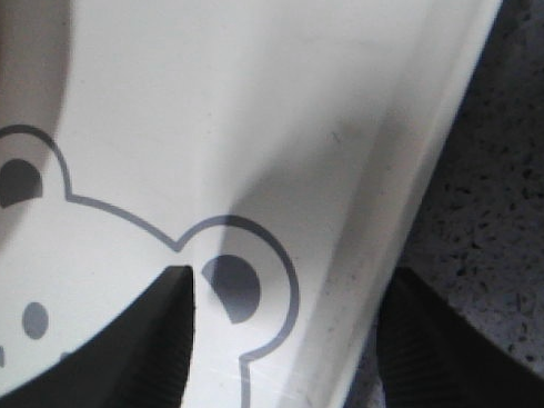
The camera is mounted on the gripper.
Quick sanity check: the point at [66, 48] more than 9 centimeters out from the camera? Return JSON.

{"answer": true}

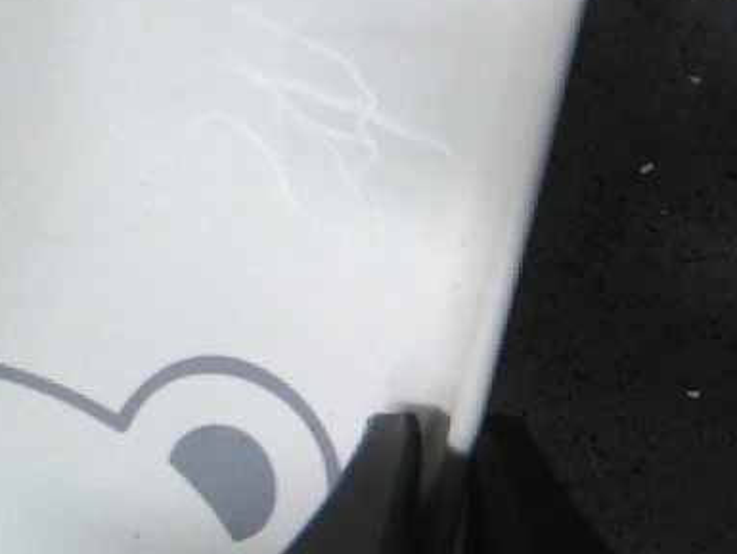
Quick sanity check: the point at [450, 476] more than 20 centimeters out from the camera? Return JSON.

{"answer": false}

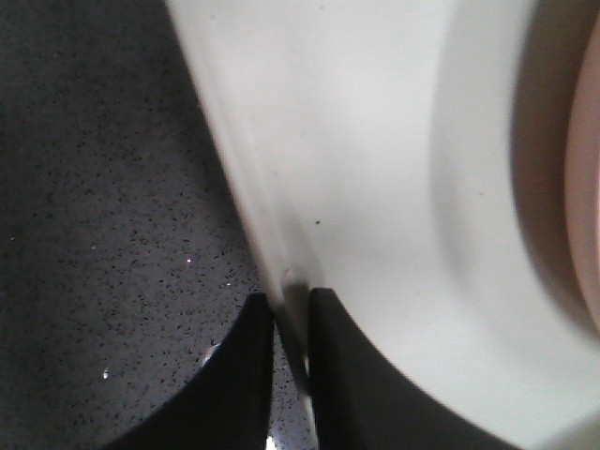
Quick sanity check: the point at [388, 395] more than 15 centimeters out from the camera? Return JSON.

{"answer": false}

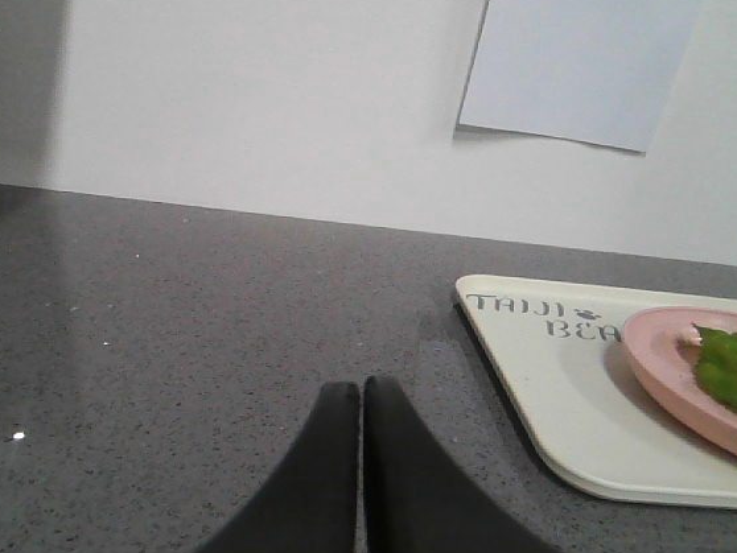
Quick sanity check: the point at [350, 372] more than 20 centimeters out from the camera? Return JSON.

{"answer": true}

